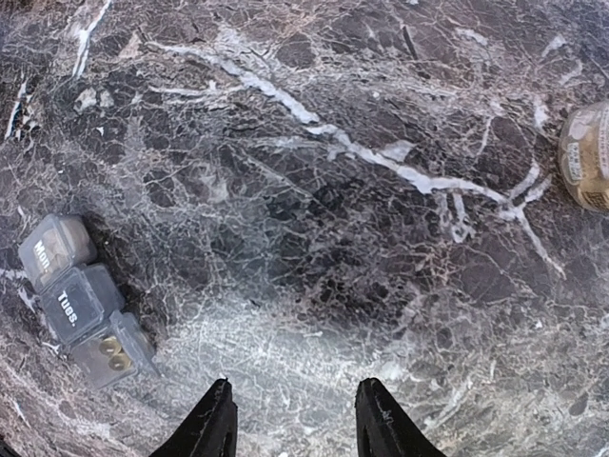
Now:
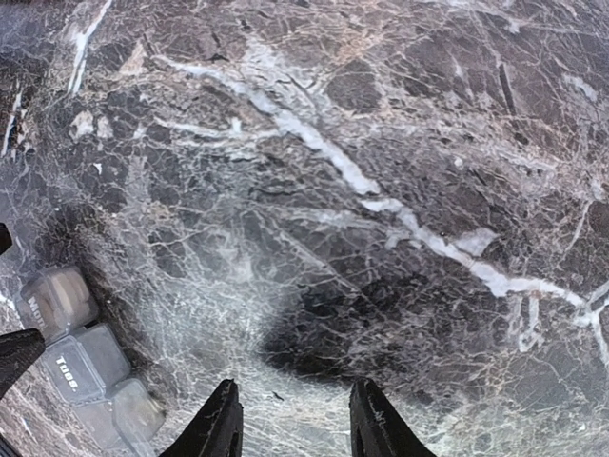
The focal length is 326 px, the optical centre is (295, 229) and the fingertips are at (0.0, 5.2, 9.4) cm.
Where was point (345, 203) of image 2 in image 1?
[294, 130]
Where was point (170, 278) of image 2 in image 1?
[161, 209]
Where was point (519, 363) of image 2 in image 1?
[457, 253]
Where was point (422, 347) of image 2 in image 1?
[369, 240]
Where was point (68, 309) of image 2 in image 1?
[72, 247]
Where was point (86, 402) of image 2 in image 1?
[84, 336]
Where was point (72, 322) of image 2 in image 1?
[76, 257]
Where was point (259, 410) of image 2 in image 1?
[239, 322]
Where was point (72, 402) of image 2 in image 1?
[71, 342]
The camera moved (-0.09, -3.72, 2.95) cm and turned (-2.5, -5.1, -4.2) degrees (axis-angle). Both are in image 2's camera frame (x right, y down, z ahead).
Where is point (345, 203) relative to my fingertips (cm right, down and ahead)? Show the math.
Match in image 1: (294, 130)
Lens distortion: small
Without the rotation = (294, 130) rotated by (2.5, 5.1, 4.2) degrees = (331, 115)
Shift in y = 115 - 203 = -88 px
Pixels from centre = 115 - 229 = -114 px
Depth = (focal length * move down - pixels from centre * move ahead) / shift = (326 * (-3.72) - (-114) * 2.95) / (-88) = (-1212.72 - (-336.3)) / (-88) = -876.42 / (-88) = 10.0 cm
Right of the camera = (x - centre x) * depth / focal length = (345 - 295) * 10.0 / 326 = 1.5 cm
Down from the camera = (y - centre y) * depth / focal length = (203 - 229) * 10.0 / 326 = -0.8 cm
Offset = (right, down, depth) - fingertips = (1.5, -0.8, 10.0) - (0.0, 5.2, 9.4) = (1.5, -6.0, 0.6) cm
Would the fingertips close on that exact spot? no
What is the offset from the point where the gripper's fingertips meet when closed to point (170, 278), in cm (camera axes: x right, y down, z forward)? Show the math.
Match in image 1: (161, 209)
Lens distortion: small
Without the rotation = (161, 209) rotated by (2.5, 5.1, 4.2) degrees = (196, 187)
Shift in y = 187 - 278 = -91 px
Pixels from centre = 187 - 229 = -42 px
Depth = (focal length * move down - pixels from centre * move ahead) / shift = (326 * (-3.72) - (-42) * 2.95) / (-91) = (-1212.72 - (-123.9)) / (-91) = -1088.82 / (-91) = 12.0 cm
Right of the camera ≈ -4.9 cm
Down from the camera ≈ 1.9 cm
Offset = (right, down, depth) - fingertips = (-4.9, 1.9, 12.0) - (0.0, 5.2, 9.4) = (-4.9, -3.3, 2.6) cm
Would the fingertips close on that exact spot? no
